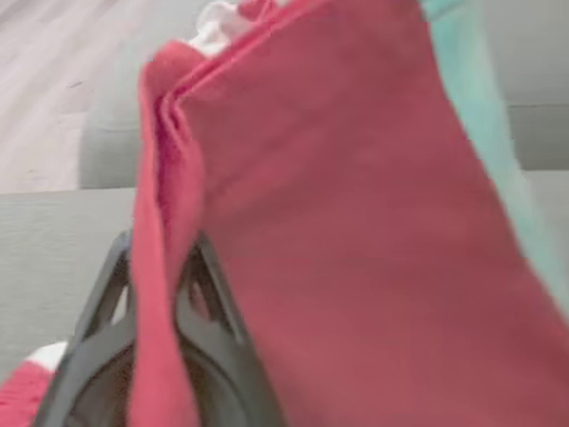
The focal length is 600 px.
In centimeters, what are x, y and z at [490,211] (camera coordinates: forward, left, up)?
(13.3, -4.0, 0.1)

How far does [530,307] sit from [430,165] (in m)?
0.042

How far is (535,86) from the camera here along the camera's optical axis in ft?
1.561

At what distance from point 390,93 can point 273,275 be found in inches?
1.63

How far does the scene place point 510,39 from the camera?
502 millimetres

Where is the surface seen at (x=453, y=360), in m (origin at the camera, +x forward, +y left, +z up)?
(0.136, -0.034, -0.031)

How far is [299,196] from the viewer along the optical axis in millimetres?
118

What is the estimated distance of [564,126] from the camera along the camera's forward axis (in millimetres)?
476

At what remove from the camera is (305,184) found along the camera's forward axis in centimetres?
11.8

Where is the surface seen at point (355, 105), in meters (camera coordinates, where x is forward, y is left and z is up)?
(0.120, -0.013, 0.021)

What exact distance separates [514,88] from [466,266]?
0.378 meters

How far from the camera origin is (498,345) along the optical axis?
0.461 ft

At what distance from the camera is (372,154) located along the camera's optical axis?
0.121m

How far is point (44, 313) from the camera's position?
28.7 cm

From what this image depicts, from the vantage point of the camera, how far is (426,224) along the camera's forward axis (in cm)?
12.8
